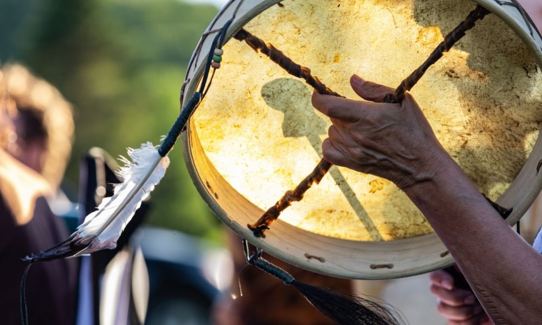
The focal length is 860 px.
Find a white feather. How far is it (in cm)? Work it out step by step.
Location: (123, 199)
Edges: (85, 252), (156, 150)
Size in the image = sqrt((156 - 85)**2 + (252 - 150)**2) = 124 px
True size ~ 12.7 cm
Distance from the camera = focal length * true size / size in the image = 860 * 12.7 / 124 = 88.1 cm
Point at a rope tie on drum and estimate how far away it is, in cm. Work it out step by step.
Location: (324, 89)
Edges: (249, 223), (483, 7)
Size in the image = sqrt((483 - 249)**2 + (223 - 7)**2) = 318 px
True size ~ 33.5 cm
Distance from the camera = focal length * true size / size in the image = 860 * 33.5 / 318 = 90.6 cm
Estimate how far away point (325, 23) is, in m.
0.924
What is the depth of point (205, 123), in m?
0.968
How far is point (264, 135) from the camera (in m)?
0.985
